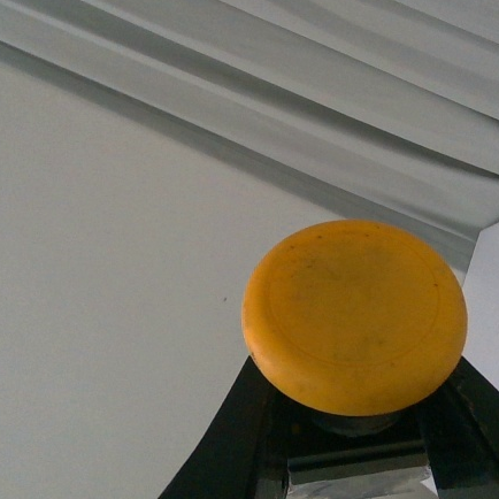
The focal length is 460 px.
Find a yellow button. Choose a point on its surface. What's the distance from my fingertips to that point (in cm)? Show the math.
Where the fingertips would meet: at (327, 331), depth ≈ 10.0 cm
Yellow button: at (354, 315), depth ≈ 7.0 cm
Forward = object depth - fingertip depth = 7.0 - 10.0 = -3.0 cm
Right of the fingertips ≈ 0.2 cm
Down from the fingertips ≈ -0.9 cm
Total distance = √(forward² + right² + down²) = √((-3.0)² + 0.2² + (-0.9)²) = 3.1 cm
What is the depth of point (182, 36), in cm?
58.7
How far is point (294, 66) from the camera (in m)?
0.57
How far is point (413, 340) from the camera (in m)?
0.07
